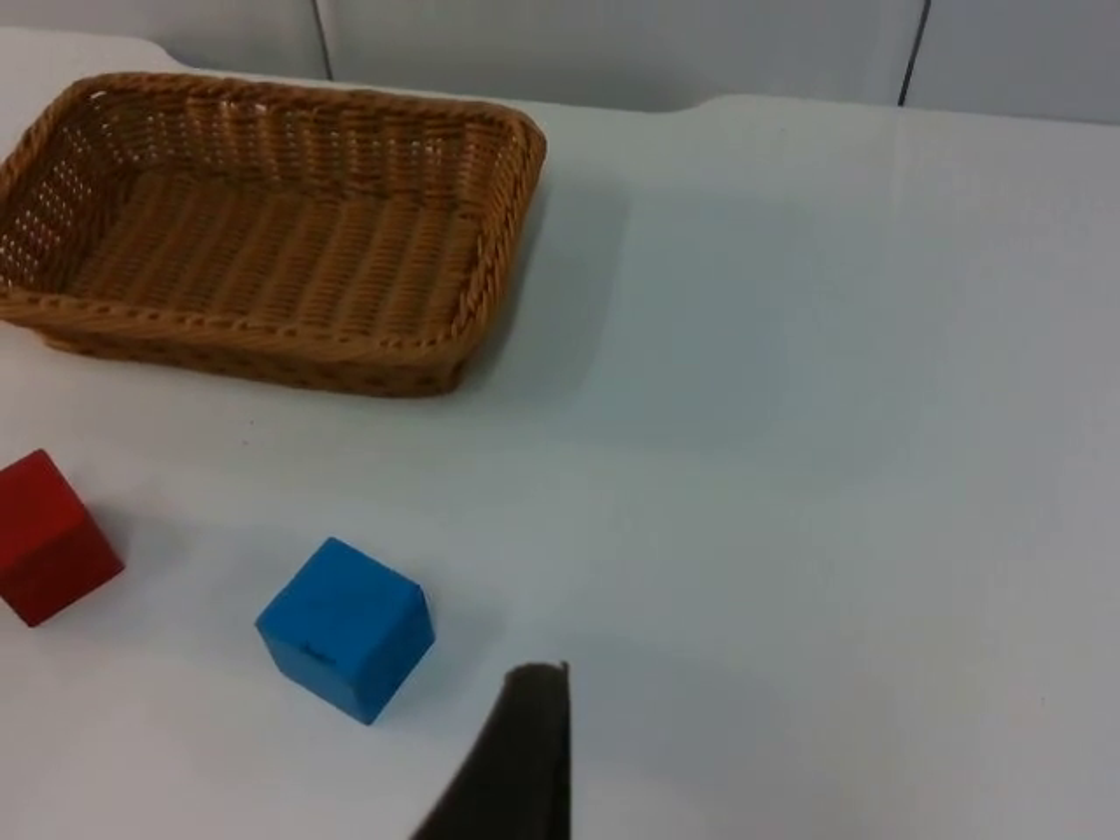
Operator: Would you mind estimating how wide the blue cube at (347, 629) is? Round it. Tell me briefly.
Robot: Close to 7 centimeters.
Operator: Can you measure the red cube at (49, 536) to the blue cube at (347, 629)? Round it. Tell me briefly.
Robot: Estimated: 14 centimeters.
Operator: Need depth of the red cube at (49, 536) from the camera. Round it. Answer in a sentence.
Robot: I'd estimate 46 centimeters.
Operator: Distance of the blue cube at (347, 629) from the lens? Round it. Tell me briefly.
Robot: About 43 centimeters from the camera.
